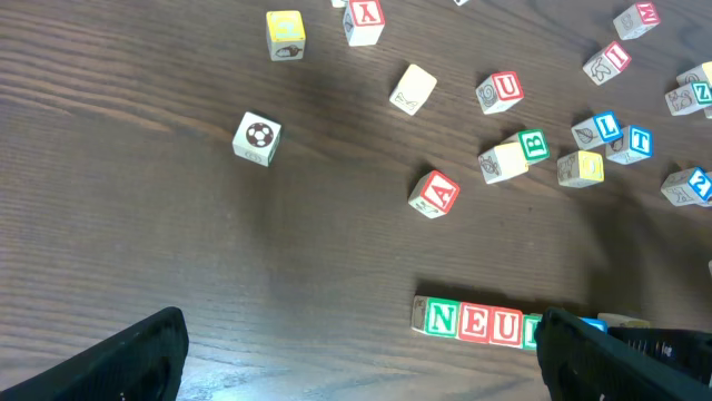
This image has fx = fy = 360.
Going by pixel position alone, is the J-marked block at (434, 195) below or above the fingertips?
In the image, the J-marked block at (434, 195) is above the fingertips.
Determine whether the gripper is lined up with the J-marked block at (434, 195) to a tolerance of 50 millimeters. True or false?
False
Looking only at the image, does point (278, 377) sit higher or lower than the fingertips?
In the image, point (278, 377) appears lower than the fingertips.
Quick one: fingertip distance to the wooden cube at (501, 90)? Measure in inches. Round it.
I'd put it at 13 inches.
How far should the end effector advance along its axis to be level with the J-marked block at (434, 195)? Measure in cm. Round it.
Estimated 22 centimeters.
